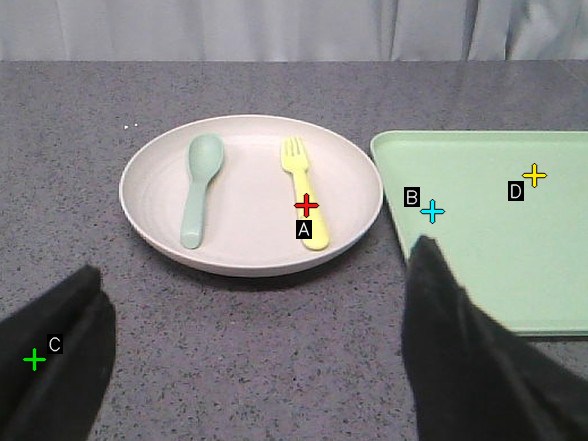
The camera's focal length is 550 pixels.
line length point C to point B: 45 cm.
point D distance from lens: 56 cm.
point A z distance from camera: 48 cm.
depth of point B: 50 cm.
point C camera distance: 8 cm.
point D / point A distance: 25 cm.
